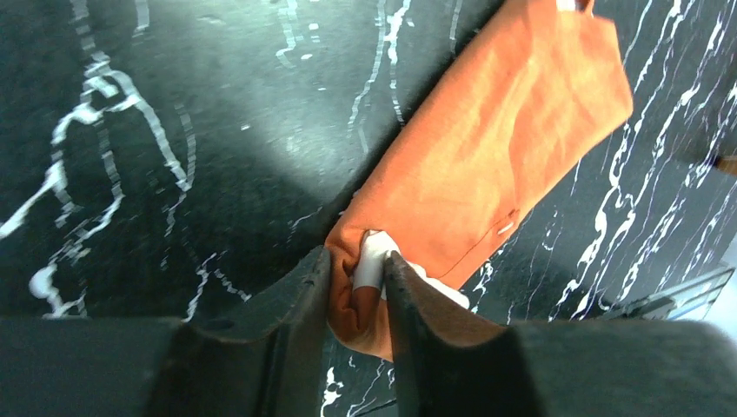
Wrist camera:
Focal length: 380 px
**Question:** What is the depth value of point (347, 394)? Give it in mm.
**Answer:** Its depth is about 204 mm.

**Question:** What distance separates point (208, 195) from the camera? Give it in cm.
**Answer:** Close to 12.2 cm.

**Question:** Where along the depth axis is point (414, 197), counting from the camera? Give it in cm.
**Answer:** The camera is 15.4 cm from point (414, 197).

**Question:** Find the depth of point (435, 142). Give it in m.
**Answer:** Its depth is about 0.148 m.

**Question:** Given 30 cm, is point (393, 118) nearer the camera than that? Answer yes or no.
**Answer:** Yes.

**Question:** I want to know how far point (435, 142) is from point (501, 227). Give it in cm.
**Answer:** Around 7.0 cm.

